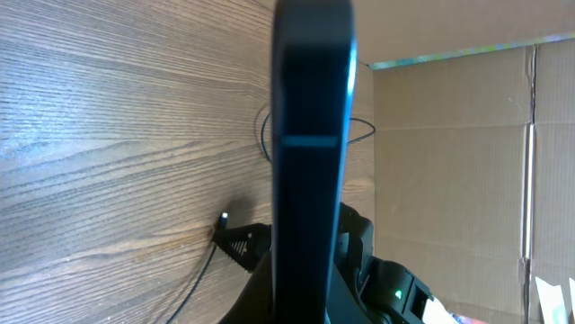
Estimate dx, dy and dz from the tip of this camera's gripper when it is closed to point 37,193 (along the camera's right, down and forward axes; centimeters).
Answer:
(-24.3, -0.4, 18.6)

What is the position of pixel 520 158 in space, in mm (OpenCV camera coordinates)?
(658, -10, 818)

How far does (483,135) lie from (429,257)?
1.405 ft

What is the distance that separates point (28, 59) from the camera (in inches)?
10.82

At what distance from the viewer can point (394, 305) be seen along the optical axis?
1.089 ft

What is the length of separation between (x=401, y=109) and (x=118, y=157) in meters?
0.89

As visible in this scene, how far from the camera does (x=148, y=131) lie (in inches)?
14.62

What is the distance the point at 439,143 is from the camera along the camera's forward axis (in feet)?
3.06

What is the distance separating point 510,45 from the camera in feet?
2.66

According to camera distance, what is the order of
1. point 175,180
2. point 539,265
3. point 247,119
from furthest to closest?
point 539,265, point 247,119, point 175,180

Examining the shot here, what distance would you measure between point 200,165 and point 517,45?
3.013 ft

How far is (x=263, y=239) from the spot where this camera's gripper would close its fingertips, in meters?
0.32

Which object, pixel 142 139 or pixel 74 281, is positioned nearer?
pixel 74 281

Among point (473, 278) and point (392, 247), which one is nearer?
point (473, 278)

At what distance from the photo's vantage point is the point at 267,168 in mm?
564

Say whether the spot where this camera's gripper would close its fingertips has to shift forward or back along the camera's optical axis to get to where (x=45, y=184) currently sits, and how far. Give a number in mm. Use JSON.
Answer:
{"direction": "forward", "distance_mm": 191}

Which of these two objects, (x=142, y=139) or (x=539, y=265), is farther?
(x=539, y=265)

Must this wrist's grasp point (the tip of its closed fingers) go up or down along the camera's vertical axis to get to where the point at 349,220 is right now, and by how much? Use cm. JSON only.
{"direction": "down", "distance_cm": 3.7}

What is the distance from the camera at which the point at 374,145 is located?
3.457 ft

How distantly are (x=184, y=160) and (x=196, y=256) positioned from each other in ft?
0.47

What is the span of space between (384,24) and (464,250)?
0.72 meters

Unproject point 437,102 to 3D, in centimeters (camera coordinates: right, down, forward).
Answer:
(47.8, -19.2, 92.9)

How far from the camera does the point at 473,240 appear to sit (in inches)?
35.22

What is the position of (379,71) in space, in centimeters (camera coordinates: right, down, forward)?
(32.3, -32.1, 103.1)

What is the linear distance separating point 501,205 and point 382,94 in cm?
50.2

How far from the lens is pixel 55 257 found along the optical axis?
0.961 ft

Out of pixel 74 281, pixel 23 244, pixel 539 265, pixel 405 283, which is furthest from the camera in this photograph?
pixel 539 265
